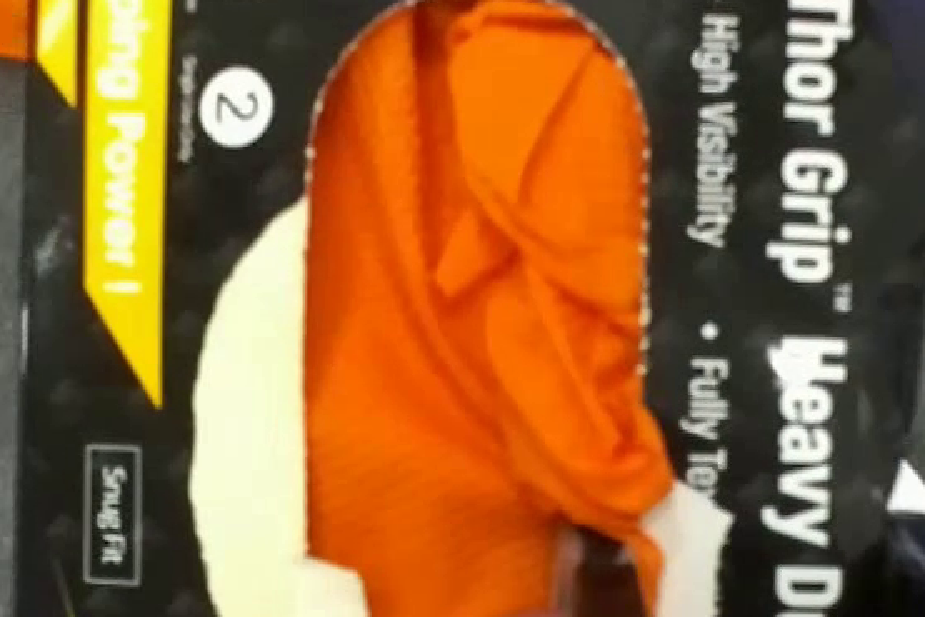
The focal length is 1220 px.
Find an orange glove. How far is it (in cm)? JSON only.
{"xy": [482, 429], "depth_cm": 15.6}
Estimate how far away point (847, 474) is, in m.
0.156
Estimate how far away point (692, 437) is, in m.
0.155
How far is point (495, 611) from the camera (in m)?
0.160
